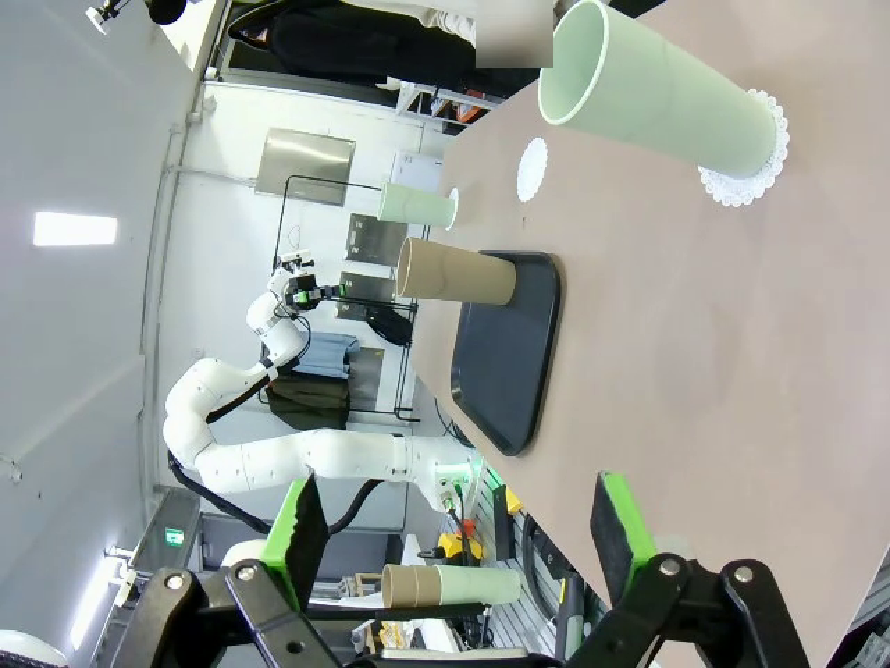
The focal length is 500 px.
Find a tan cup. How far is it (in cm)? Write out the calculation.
Location: (434, 270)
Edges: (397, 265), (514, 282)
Size in the image = sqrt((514 - 397)^2 + (282 - 265)^2) = 118 px
Physical size: about 17.1 cm
Depth = focal length * physical size / size in the image = 500 * 17.1 / 118 = 72.5 cm
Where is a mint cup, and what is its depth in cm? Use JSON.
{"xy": [619, 84], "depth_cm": 24.1}
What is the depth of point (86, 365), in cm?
272.2
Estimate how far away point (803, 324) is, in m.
0.26
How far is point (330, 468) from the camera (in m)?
1.03
